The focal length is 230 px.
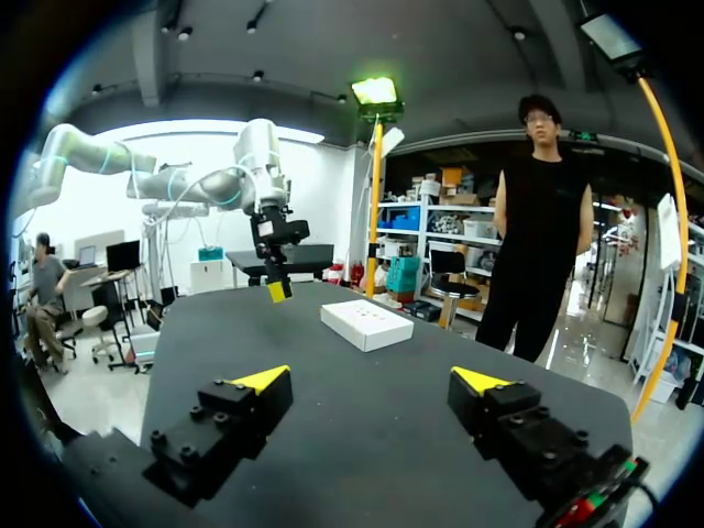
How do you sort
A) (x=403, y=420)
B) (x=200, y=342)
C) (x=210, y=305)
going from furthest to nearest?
(x=210, y=305) → (x=200, y=342) → (x=403, y=420)

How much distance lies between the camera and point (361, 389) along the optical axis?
34.6 cm

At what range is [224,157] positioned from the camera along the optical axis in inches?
94.73

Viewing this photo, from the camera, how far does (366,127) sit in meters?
3.224

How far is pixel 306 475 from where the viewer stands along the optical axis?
0.176 meters

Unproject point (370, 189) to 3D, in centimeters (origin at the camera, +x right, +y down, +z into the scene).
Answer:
(4.3, -158.1, 374.5)

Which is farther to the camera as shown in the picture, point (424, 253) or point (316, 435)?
point (424, 253)

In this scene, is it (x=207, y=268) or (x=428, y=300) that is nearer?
(x=207, y=268)

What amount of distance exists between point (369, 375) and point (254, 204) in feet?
1.296

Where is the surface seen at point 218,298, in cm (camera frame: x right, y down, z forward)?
(-54.1, 6.1, 70.8)

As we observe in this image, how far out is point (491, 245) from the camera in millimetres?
2535

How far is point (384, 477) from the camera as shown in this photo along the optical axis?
0.598 feet

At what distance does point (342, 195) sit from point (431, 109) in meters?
2.120

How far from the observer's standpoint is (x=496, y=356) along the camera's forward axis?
0.454 metres

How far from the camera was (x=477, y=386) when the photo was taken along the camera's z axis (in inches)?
3.13

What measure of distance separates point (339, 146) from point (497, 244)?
305.7 centimetres

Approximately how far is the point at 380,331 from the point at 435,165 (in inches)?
143.27

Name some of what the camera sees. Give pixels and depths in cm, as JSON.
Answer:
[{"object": "box", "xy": [366, 323], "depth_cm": 51.3}]
